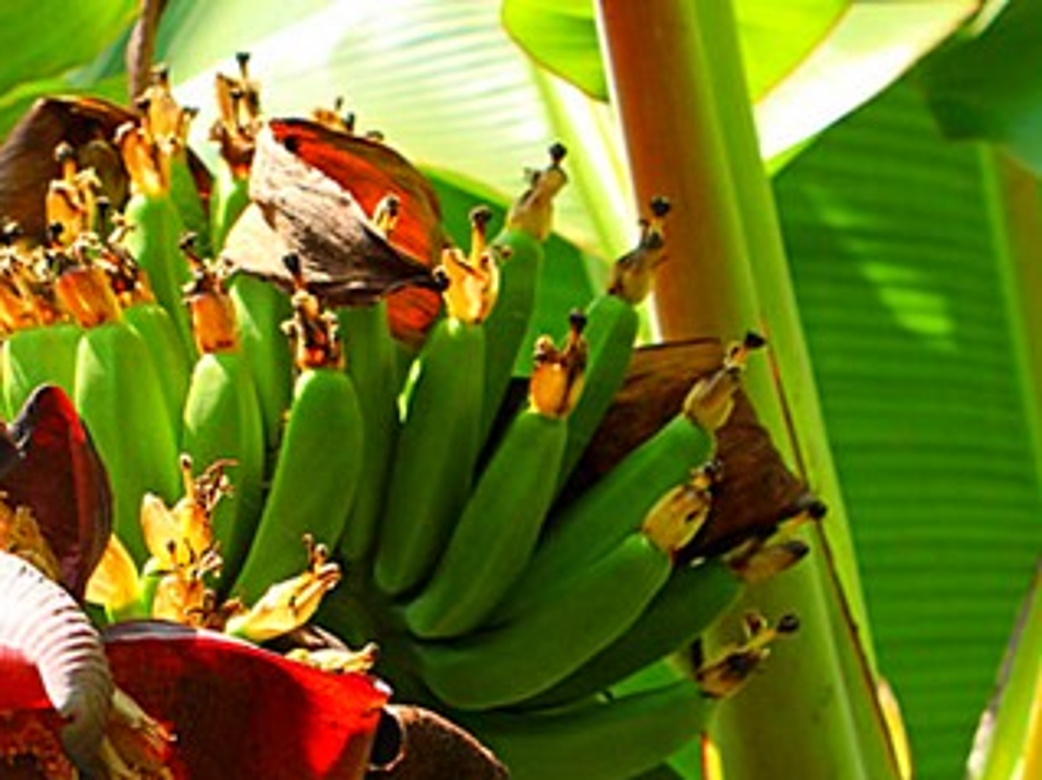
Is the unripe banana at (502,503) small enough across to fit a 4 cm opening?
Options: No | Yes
Yes
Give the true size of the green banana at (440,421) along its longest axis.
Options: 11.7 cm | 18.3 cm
11.7 cm
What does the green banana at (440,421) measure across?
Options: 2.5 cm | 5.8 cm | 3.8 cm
2.5 cm
